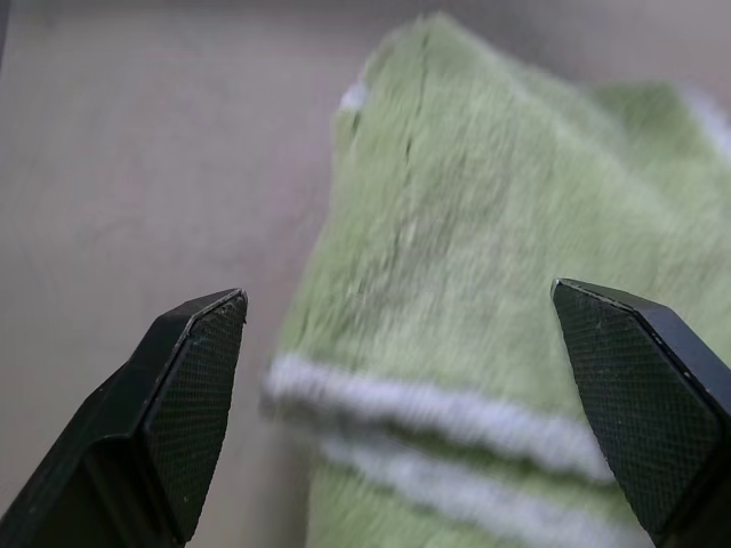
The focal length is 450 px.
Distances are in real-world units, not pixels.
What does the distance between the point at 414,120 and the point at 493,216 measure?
0.03 meters

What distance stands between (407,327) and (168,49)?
0.511ft

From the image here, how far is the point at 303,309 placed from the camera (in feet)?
0.30

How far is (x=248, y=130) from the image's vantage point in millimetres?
161

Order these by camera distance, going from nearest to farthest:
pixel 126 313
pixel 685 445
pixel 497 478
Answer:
pixel 685 445
pixel 497 478
pixel 126 313

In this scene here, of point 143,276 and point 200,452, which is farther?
point 143,276

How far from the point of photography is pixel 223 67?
0.572 ft

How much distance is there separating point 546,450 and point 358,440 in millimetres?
38

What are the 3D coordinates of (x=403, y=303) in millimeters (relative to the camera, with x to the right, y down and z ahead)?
(9, 6, 94)

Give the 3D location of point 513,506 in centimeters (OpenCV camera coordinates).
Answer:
(3.0, 4.6, 8.7)

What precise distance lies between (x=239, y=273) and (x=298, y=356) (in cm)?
5.4

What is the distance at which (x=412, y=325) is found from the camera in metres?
0.09

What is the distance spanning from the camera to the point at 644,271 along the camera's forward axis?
0.11m

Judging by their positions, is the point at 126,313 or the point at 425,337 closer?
the point at 425,337

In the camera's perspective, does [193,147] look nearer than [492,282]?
No

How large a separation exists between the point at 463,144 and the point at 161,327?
7.8 centimetres

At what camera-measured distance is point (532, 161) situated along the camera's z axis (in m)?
0.12

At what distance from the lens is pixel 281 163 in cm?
15.5

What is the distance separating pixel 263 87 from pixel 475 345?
13.0cm

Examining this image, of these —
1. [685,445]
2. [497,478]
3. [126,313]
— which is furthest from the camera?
[126,313]

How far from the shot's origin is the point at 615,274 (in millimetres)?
108

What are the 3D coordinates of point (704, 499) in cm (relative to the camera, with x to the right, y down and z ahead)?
(4.6, 3.1, 6.0)

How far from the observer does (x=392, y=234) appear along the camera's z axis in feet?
0.32
